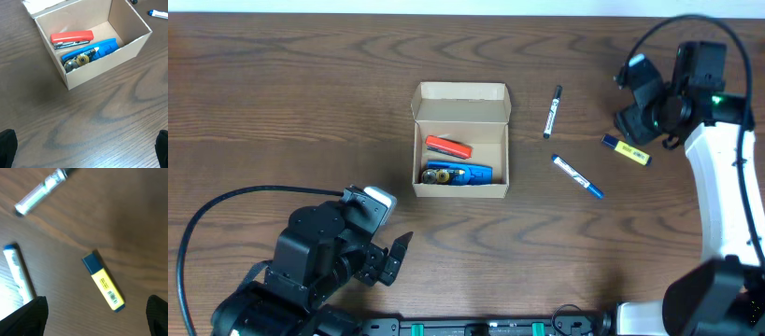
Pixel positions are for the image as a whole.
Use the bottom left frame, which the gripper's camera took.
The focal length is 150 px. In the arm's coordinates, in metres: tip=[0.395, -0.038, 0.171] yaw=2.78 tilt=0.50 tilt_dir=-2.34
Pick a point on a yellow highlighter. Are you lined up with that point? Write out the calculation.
Yellow highlighter: pixel (104, 286)
Where the gripper would land: (75, 274)
Offset right in the picture ≈ 0.049 m
Offset up in the picture ≈ -0.019 m
Picture right, in the arm's axes = (cos(yaw), sin(yaw)) = (cos(2.78), sin(2.78)) = (-0.935, 0.354)
Picture up, in the arm's axes = (-sin(yaw), cos(yaw)) = (-0.354, -0.935)
Move = offset right × picture right + offset up × picture up = 0.049 × (-0.935, 0.354) + (-0.019) × (-0.354, -0.935) = (-0.039, 0.035) m
Target = tip + move = (0.395, -0.038) + (-0.039, 0.035) = (0.356, -0.003) m
Distance to move = √((-0.039)² + 0.035²) = 0.052 m
Lined up (within 0.02 m)? 0.052 ≥ 0.02, so no
